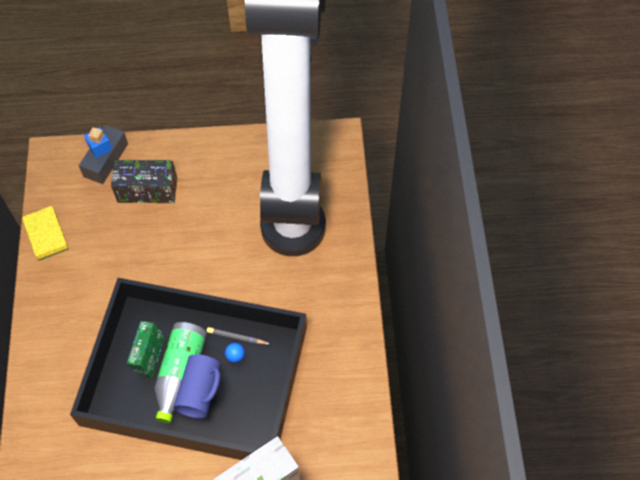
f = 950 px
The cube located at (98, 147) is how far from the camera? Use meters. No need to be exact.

2.1 m

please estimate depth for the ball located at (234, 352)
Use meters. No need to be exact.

1.9 m

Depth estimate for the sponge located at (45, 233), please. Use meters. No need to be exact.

2.1 m

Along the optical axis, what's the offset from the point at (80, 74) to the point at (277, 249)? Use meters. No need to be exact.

-1.1 m

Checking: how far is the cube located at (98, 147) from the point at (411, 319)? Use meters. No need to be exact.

0.8 m

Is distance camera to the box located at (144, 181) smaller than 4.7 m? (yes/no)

yes

